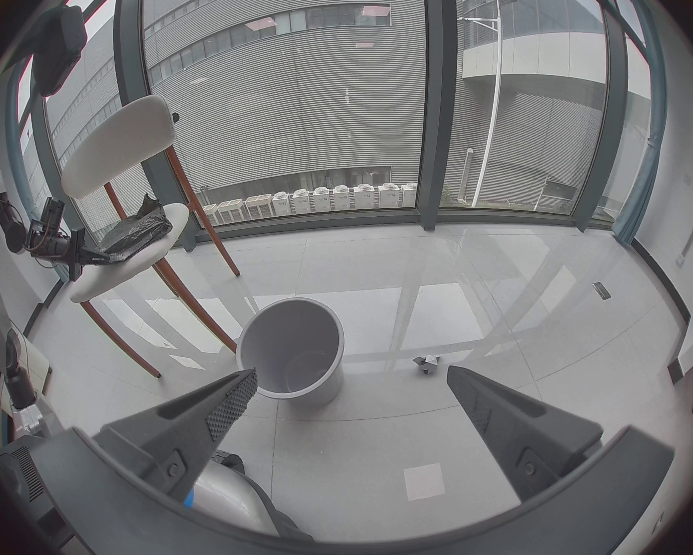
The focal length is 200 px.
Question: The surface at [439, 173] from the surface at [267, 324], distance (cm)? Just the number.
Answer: 98.6

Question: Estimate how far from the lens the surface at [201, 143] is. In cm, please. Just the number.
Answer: 79.5

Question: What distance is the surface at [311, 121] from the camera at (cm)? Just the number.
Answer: 80.2

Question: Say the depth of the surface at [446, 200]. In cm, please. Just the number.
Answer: 109.3

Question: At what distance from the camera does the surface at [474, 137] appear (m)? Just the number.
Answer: 0.833

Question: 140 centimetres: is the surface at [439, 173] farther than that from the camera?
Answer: No.

